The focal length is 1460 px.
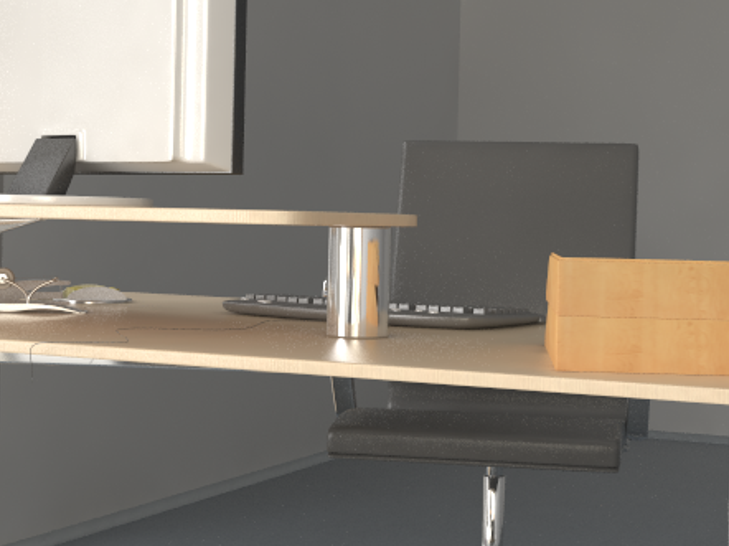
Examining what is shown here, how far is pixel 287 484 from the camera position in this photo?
15.9 feet

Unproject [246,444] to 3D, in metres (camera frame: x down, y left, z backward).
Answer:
(0.56, 0.39, -4.86)

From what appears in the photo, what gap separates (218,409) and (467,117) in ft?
7.28

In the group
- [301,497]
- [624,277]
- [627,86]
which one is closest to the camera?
[624,277]

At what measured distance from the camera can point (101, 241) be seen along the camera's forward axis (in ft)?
13.4

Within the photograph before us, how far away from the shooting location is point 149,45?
5.96ft

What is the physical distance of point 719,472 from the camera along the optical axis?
206 inches

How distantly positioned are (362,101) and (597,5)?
4.08 ft

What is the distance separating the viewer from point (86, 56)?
1.89 m

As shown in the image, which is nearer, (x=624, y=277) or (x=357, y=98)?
(x=624, y=277)

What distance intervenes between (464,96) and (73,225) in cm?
277

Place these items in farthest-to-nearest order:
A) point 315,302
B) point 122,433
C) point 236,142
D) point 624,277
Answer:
1. point 122,433
2. point 315,302
3. point 236,142
4. point 624,277

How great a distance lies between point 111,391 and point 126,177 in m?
0.61

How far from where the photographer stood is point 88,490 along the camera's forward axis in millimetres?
4090

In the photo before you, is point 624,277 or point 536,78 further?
point 536,78

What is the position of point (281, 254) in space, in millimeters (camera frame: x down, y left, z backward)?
(-63, 283, -5015)

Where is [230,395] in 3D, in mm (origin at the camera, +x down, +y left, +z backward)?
(392, 432, -4749)

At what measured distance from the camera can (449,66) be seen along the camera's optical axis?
20.6ft

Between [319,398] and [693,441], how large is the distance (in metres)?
1.65

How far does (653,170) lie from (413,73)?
1.08 meters

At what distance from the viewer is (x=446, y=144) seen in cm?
300

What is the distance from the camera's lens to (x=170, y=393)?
444cm

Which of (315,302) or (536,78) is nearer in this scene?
(315,302)
